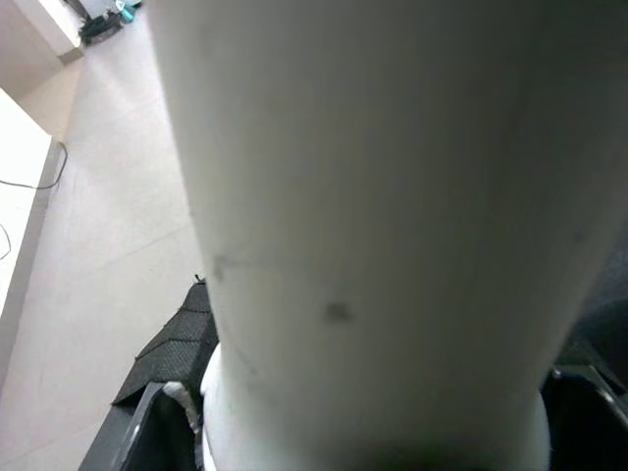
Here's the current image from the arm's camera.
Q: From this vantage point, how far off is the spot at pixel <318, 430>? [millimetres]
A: 59 mm
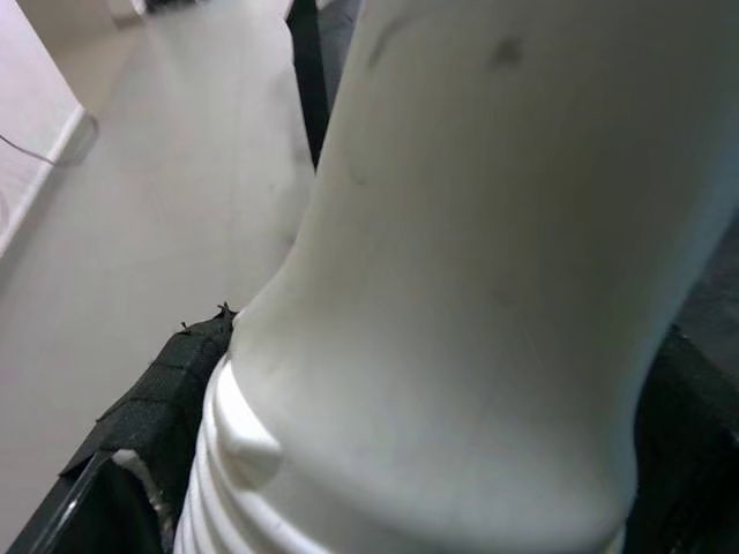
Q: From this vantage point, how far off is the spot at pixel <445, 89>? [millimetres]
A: 81 mm
